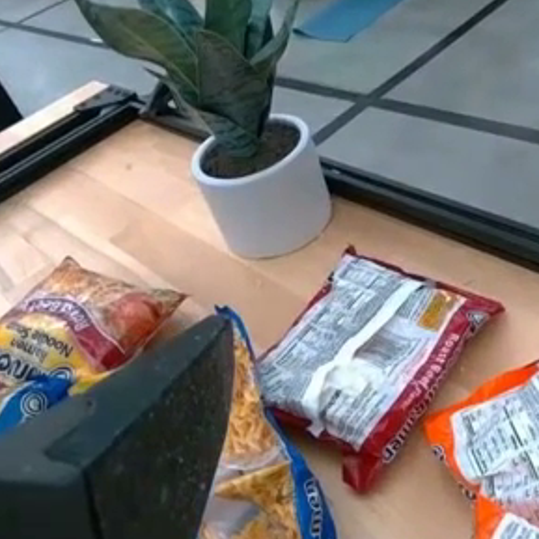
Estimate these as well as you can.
- the red-and-silver packet at <368, 357> vs the orange packet at <536, 452> nearer: the orange packet
- the red-and-silver packet at <368, 357> width across: 4.6 inches
- the red-and-silver packet at <368, 357> → the orange packet at <536, 452> length: 4.2 inches
